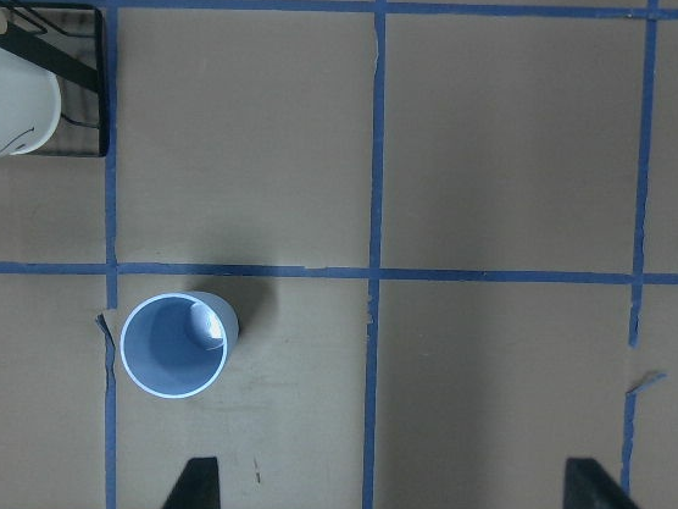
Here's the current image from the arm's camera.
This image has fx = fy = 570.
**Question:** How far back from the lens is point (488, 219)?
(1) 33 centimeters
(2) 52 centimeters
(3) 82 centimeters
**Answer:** 2

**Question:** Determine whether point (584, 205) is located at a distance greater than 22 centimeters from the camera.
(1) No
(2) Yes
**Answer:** 2

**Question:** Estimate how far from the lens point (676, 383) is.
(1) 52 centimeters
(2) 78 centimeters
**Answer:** 1

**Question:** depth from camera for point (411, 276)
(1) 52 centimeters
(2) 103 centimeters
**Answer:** 1

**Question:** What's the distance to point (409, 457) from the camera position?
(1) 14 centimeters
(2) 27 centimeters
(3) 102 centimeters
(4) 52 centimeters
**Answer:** 4

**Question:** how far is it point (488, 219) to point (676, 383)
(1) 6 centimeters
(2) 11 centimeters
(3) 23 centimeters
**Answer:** 3

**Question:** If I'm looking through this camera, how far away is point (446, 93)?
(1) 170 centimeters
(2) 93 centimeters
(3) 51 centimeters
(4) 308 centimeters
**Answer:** 3

